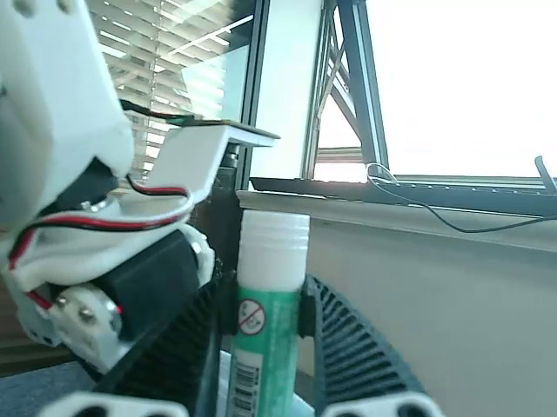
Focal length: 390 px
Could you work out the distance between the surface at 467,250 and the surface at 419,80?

Straight line: 56.0 centimeters.

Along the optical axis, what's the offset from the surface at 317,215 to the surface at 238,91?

Approximately 20.1 centimeters.

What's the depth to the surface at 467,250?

44.8 centimeters.

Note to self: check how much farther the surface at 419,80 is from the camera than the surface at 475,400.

Just about 45.4 centimeters.

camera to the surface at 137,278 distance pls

The camera is 12.1 centimeters from the surface at 137,278.

